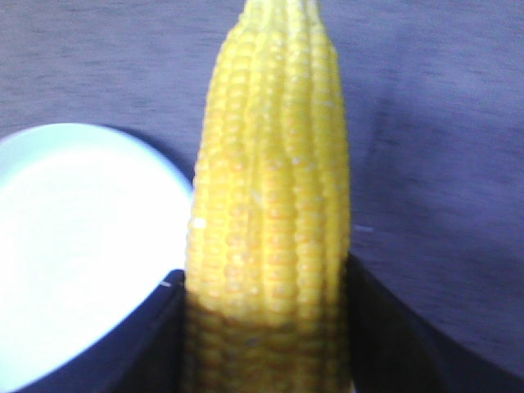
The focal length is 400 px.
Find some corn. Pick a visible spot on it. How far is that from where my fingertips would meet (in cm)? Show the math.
Where the fingertips would meet: at (269, 297), depth: about 11.7 cm
Corn: at (268, 237), depth: about 9.8 cm
Ahead = object depth - fingertip depth = 9.8 - 11.7 = -1.9 cm
Right of the fingertips: about -0.1 cm
Down from the fingertips: about -2.0 cm
Distance = sqrt(ahead^2 + right^2 + down^2) = sqrt((-1.9)^2 + (-0.1)^2 + (-2.0)^2) = 2.8 cm
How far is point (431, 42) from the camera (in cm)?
22.5
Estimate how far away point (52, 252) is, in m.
0.247
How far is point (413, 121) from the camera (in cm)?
22.0
